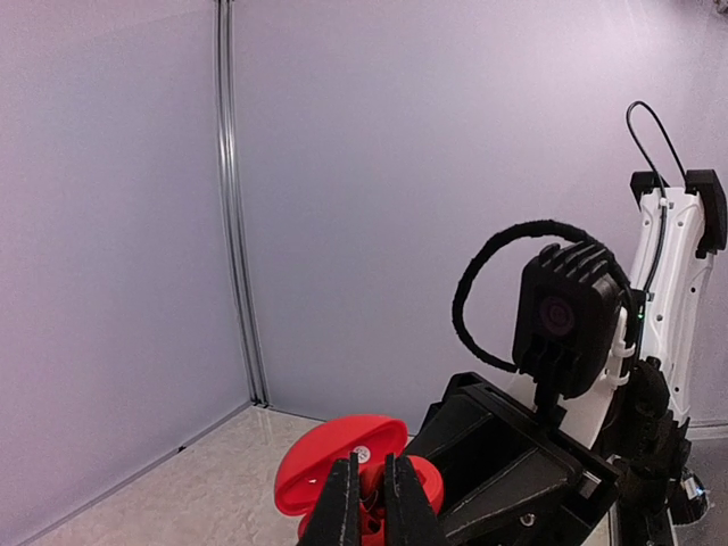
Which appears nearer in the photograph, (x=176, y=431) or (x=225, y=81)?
(x=176, y=431)

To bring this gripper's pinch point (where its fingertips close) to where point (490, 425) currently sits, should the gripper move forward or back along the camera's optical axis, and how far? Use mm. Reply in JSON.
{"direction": "forward", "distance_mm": 60}

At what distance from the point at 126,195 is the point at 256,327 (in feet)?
1.359

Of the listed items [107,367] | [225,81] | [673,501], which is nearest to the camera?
[673,501]

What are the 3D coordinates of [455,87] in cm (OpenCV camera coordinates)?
(15.2, -31.4, 61.5)

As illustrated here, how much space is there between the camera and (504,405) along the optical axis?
0.166m

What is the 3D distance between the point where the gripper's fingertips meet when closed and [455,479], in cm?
7.5

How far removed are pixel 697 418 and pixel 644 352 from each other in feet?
1.659

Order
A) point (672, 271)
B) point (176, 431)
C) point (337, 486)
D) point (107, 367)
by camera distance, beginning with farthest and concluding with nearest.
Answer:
point (176, 431)
point (107, 367)
point (672, 271)
point (337, 486)

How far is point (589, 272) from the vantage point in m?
0.118

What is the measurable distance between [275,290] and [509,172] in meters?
0.521

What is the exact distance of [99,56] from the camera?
513 mm

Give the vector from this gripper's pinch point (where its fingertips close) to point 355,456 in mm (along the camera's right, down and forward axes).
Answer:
(-4, -3, 4)

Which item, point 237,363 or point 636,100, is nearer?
point 636,100

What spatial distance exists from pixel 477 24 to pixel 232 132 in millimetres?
549

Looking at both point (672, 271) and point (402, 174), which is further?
point (402, 174)

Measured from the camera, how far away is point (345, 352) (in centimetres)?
79.6

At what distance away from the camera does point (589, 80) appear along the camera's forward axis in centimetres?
52.1

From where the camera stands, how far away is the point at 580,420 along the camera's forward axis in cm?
15.0

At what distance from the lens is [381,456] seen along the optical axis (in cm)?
11.7

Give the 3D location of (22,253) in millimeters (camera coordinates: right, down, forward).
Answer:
(-495, -30, 431)

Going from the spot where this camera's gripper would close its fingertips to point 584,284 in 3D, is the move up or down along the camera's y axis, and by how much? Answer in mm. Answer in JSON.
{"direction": "up", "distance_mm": 47}

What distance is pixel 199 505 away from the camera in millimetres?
496

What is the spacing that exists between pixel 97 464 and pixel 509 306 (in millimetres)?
748

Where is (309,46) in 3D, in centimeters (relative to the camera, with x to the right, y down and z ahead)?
(-11.0, -45.4, 70.9)

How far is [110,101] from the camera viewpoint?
55.2cm

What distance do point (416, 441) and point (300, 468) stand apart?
5.5cm
